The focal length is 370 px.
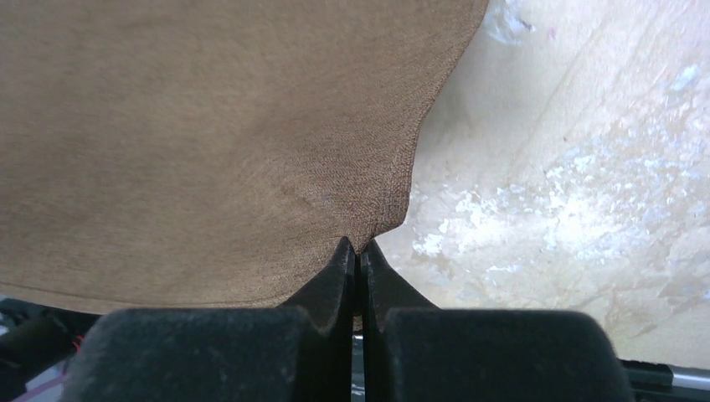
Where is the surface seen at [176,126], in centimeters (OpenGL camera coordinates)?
(-16.1, 7.0, -31.2)

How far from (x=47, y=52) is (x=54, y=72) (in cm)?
1.8

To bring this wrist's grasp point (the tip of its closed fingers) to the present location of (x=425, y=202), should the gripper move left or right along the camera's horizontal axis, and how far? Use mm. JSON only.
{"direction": "right", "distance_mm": 51}

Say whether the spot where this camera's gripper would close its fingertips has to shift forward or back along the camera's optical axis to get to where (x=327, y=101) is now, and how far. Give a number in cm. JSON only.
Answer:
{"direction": "forward", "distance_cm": 11.7}

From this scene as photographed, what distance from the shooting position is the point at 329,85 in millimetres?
267

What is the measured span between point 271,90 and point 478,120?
158 mm

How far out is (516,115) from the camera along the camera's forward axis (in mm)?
247

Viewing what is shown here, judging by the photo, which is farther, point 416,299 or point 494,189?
point 494,189

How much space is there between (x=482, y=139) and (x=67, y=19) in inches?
14.57

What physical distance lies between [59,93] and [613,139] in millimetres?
461

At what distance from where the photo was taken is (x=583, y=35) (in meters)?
0.222

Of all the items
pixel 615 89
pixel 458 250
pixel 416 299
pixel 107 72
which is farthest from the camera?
pixel 107 72

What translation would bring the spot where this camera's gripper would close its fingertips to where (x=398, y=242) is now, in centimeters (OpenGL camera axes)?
(3.2, -1.4, -15.0)

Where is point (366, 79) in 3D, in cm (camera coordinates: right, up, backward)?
(0.3, 9.0, -25.7)

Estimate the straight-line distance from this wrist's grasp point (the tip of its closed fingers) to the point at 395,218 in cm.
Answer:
3.0

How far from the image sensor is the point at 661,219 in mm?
241

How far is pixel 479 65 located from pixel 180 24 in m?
0.238

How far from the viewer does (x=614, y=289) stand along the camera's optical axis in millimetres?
264

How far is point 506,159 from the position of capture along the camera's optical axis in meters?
0.257

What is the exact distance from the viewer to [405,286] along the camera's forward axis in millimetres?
93

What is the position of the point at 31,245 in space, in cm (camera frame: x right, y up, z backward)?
(-27.4, -3.2, -29.8)

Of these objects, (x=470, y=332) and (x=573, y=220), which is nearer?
(x=470, y=332)

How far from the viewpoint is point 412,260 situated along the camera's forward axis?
0.302 m

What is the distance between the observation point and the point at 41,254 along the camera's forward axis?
29.6 cm

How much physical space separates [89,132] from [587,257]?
0.433m

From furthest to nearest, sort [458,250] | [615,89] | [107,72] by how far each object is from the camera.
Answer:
[107,72] → [458,250] → [615,89]

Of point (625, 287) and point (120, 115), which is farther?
point (120, 115)
